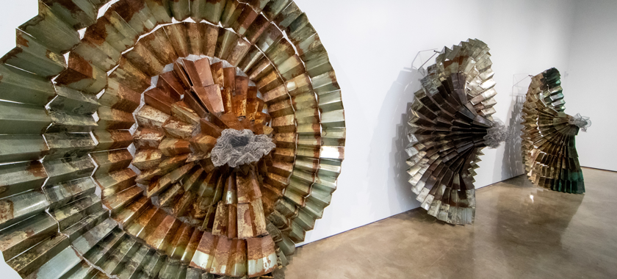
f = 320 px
**Question:** What depth does the camera see the surface at x=367, y=15 at? Tell me briefly.
**Answer:** 3.01 meters or so.

**Question:** Depth reading at the large spiral metal sculpture located at x=452, y=130? Tell me briefly.
**Answer:** Roughly 3.35 meters from the viewpoint.

**Question:** Can you estimate how far the crumpled wire mesh located at x=240, y=147 is from the large spiral metal sculpture located at x=452, y=130? Tell me briefly.
**Answer:** Around 2.42 meters, point to point.

**Question:** Is the surface at x=361, y=99 farther from the camera than the crumpled wire mesh located at x=240, y=147? (Y/N)
**Answer:** Y

